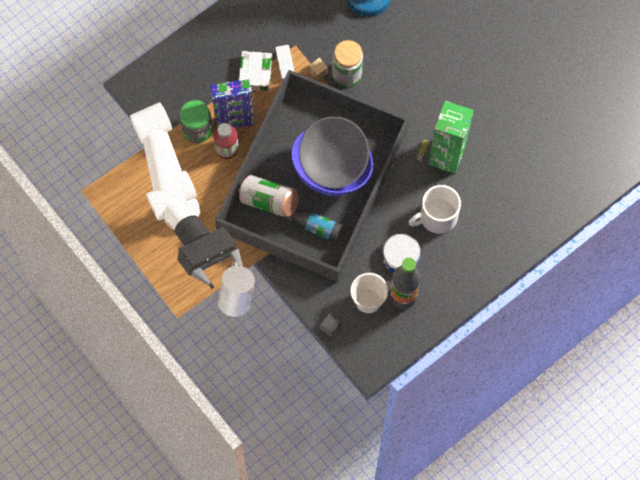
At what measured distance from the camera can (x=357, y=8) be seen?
4.184m

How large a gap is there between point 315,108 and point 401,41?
266 millimetres

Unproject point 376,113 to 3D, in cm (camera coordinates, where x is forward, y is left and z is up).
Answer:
(408.2, -12.9, 28.9)

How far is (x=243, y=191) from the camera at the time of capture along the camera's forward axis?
157.34 inches

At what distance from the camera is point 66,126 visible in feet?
16.836

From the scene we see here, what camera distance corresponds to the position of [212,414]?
3349 mm

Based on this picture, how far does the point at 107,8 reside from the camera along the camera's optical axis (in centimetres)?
525.4

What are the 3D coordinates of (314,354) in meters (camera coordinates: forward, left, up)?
(4.916, 0.015, -0.315)

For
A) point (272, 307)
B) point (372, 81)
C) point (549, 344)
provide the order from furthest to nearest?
point (272, 307) > point (549, 344) > point (372, 81)

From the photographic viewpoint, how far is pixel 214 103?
3.963 meters

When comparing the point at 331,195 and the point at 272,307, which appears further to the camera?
the point at 272,307

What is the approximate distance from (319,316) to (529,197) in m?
0.556

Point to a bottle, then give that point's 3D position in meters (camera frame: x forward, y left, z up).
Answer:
[316, 224], at (3.995, 0.008, 0.035)

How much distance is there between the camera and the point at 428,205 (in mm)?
4055

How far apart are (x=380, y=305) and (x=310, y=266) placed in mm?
184

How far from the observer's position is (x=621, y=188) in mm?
4075

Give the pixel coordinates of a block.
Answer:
[330, 325]

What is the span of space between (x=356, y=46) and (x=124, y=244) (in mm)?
691

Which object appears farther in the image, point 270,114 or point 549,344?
point 549,344
